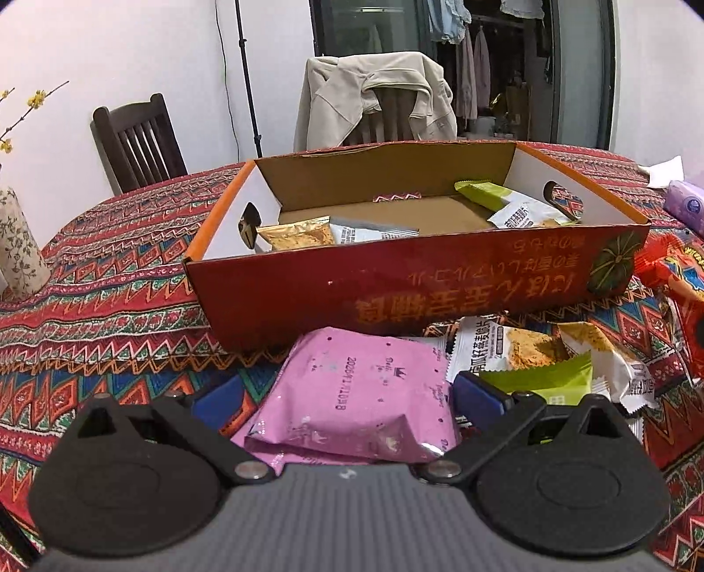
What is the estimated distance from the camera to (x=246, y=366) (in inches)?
7.75

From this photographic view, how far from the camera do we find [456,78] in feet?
8.491

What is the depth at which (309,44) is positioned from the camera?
142.2cm

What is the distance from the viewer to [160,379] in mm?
190

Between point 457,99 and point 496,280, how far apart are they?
331.9 centimetres

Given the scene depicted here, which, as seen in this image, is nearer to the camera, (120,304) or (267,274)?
(267,274)

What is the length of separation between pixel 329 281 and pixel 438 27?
105.37 inches

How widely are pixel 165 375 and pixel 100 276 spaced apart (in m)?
0.224

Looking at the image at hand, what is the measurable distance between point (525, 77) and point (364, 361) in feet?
13.828

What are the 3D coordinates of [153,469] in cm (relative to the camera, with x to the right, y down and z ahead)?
(-4.0, 3.6, 5.1)

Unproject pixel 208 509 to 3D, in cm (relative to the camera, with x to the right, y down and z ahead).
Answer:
(-2.4, 3.7, 4.4)

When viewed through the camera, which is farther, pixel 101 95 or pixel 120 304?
pixel 101 95

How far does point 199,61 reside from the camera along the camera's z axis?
112.8 cm

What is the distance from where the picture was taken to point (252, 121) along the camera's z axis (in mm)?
1539

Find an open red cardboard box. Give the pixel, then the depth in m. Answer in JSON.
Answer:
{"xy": [396, 291], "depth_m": 0.181}

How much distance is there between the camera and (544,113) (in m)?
2.486

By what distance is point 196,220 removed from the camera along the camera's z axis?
1.289ft

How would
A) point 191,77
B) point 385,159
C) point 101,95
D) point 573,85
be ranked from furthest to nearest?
point 573,85 → point 191,77 → point 101,95 → point 385,159

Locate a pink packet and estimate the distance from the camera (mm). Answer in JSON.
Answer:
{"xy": [361, 387], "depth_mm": 132}

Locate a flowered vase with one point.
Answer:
(18, 247)
